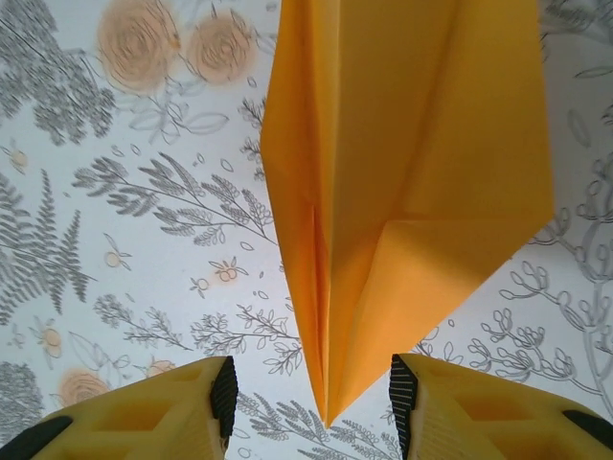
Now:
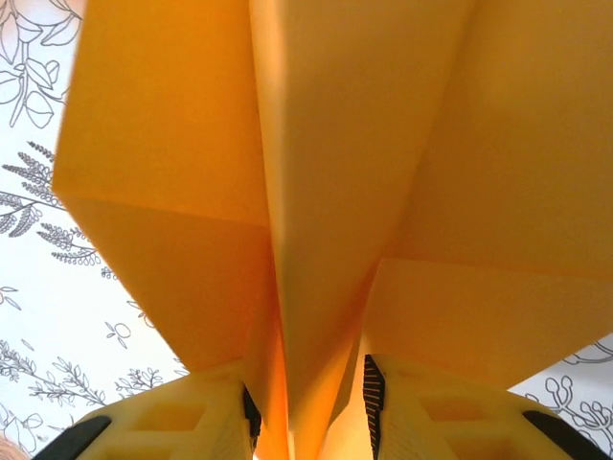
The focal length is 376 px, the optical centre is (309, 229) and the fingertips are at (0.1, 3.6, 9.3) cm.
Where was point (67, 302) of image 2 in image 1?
[165, 263]
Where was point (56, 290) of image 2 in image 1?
[159, 255]
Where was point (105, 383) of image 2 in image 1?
[183, 327]
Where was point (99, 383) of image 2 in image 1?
[178, 328]
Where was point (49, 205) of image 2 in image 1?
[165, 194]
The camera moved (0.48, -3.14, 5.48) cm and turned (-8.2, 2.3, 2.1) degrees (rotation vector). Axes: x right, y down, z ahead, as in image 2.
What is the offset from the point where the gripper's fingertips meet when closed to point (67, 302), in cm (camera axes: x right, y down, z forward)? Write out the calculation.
In image 1: (165, 263)
Lens distortion: small
With the camera's turn undone = (165, 263) rotated by (8.2, -2.3, -2.1) degrees = (148, 215)
Shift in y = 215 - 302 = -87 px
Pixels from centre = 215 - 229 = -14 px
Depth = (focal length * move down - pixels from centre * move ahead) / shift = (376 * (-3.14) - (-14) * 5.48) / (-87) = (-1180.64 - (-76.72)) / (-87) = -1103.92 / (-87) = 12.7 cm
Right of the camera = (x - centre x) * depth / focal length = (67 - 309) * 12.7 / 376 = -8.2 cm
Down from the camera = (y - centre y) * depth / focal length = (302 - 229) * 12.7 / 376 = 2.5 cm
Offset = (right, down, depth) - fingertips = (-8.2, 2.5, 12.7) - (0.1, 3.6, 9.3) = (-8.3, -1.1, 3.4) cm
Between the fingers? no
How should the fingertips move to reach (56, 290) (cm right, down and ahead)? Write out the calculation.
In image 1: (159, 255)
Lens distortion: small
With the camera's turn undone = (159, 255) rotated by (8.2, -2.3, -2.1) degrees = (141, 207)
Shift in x = 141 - 56 = 85 px
Pixels from centre = 141 - 309 = -168 px
Depth = (focal length * move right - pixels from centre * move ahead) / shift = (376 * 0.48 - (-168) * 5.48) / 85 = (180.48 - (-920.64)) / 85 = 1101.12 / 85 = 13.0 cm
Right of the camera = (x - centre x) * depth / focal length = (56 - 309) * 13.0 / 376 = -8.7 cm
Down from the camera = (y - centre y) * depth / focal length = (290 - 229) * 13.0 / 376 = 2.1 cm
Offset = (right, down, depth) - fingertips = (-8.7, 2.1, 13.0) - (0.1, 3.6, 9.3) = (-8.8, -1.5, 3.7) cm
Between the fingers? no
